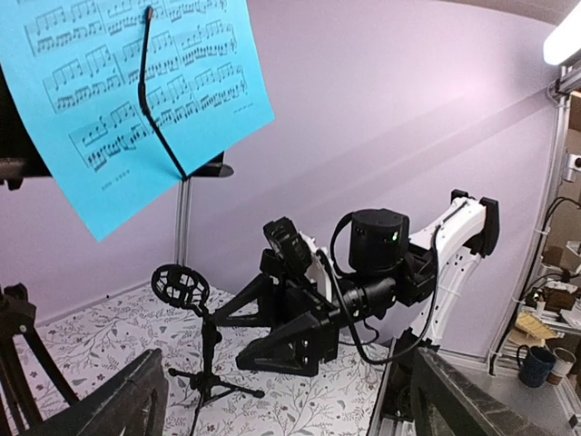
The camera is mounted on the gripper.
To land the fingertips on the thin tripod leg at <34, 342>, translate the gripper 209 mm to the left, 86 mm down and 54 mm forward.
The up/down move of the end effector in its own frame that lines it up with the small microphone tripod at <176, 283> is 214 mm down.
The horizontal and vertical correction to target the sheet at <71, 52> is 133 mm to the left and 116 mm up.
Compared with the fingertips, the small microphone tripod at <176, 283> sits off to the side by 179 mm to the left.
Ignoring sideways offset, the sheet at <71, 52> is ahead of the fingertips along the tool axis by 105 mm.
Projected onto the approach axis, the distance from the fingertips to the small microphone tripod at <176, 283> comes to 309 mm.
